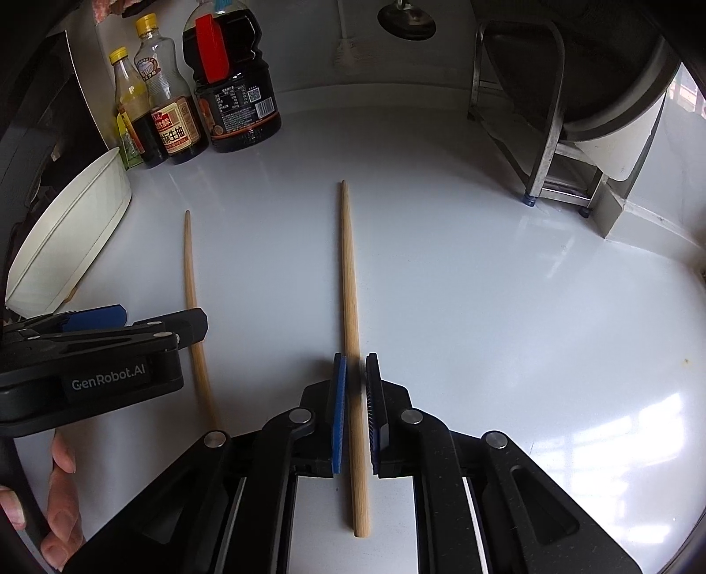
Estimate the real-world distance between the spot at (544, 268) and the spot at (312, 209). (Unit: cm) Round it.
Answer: 18 centimeters or so.
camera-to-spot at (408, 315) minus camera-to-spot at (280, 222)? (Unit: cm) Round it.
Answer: Approximately -5 centimeters.
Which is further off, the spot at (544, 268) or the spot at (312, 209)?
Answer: My answer is the spot at (312, 209).
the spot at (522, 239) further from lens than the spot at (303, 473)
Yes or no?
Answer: Yes.
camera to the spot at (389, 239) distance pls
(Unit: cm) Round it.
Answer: I'd estimate 18 centimeters.
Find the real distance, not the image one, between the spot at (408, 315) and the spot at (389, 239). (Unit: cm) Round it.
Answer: Roughly 6 centimeters in a straight line.
